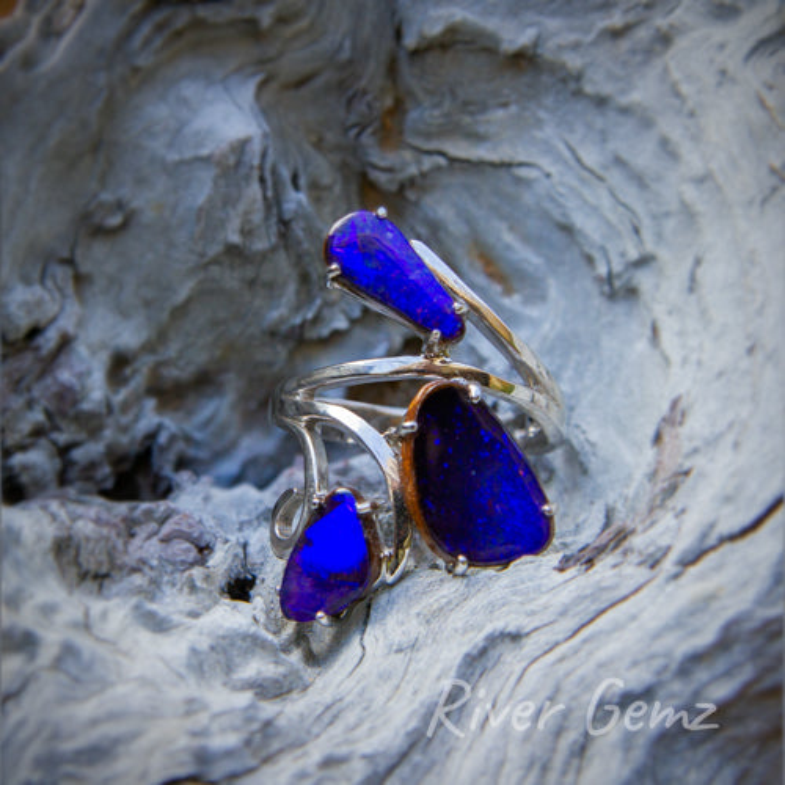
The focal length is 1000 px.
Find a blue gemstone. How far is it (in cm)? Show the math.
Location: (471, 482)
Edge pixels: (424, 388), (512, 561)
Span in the image = √((512 - 424)² + (561 - 388)²) = 194 px
Physical span ≈ 1.4 cm
Distance from the camera = focal length × physical span / span in the image = 1000 × 1.4 / 194 = 7.2 cm
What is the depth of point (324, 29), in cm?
8.2
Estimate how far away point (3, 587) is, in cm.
5.9
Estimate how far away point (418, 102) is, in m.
0.086
